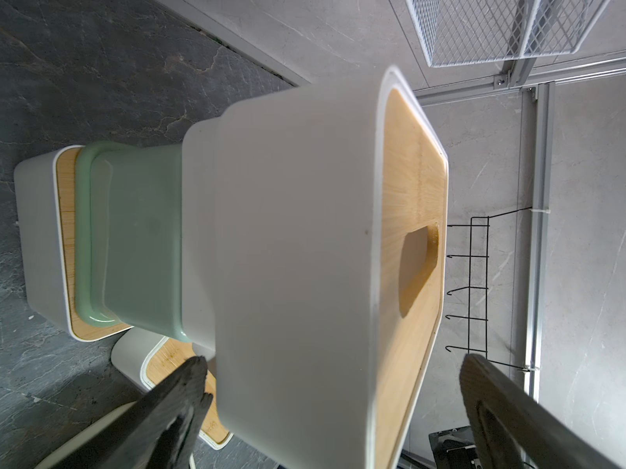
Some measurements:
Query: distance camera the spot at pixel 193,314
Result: About 14.5 cm.
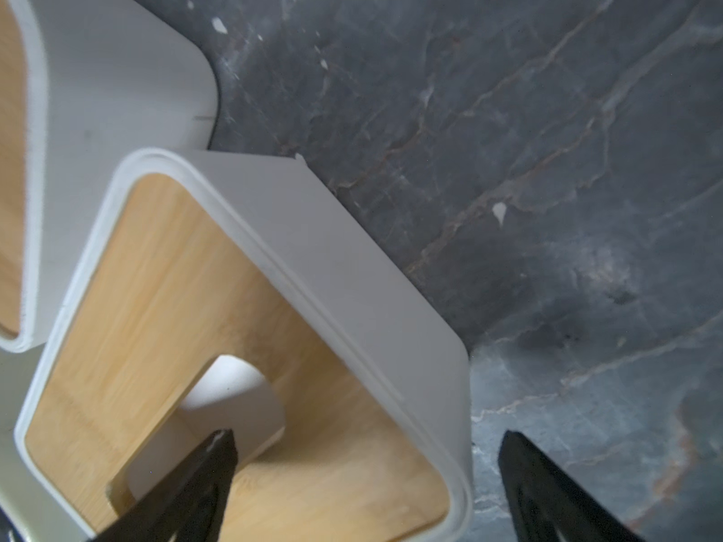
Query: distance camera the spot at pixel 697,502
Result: About 11.3 cm.
